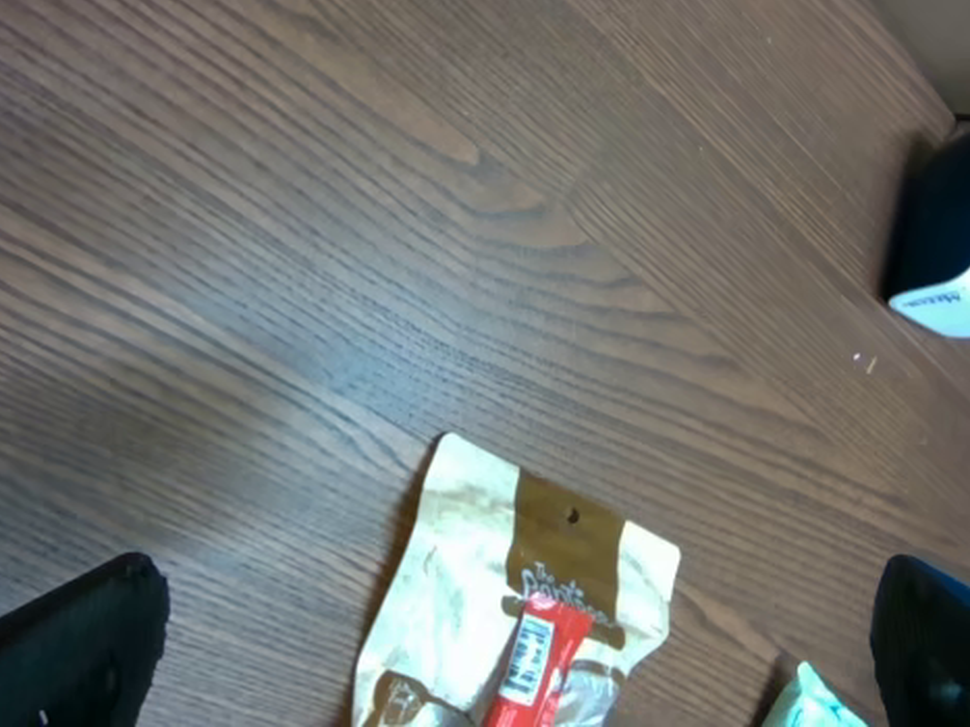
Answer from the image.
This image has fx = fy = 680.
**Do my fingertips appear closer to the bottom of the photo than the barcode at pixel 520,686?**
no

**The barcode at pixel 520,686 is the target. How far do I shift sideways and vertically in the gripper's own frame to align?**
right 4mm and down 165mm

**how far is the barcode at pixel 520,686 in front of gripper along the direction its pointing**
112mm

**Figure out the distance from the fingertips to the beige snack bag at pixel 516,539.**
198mm

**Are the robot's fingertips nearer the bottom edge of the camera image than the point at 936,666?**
no

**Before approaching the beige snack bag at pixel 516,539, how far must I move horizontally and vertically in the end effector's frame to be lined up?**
right 3mm and down 125mm

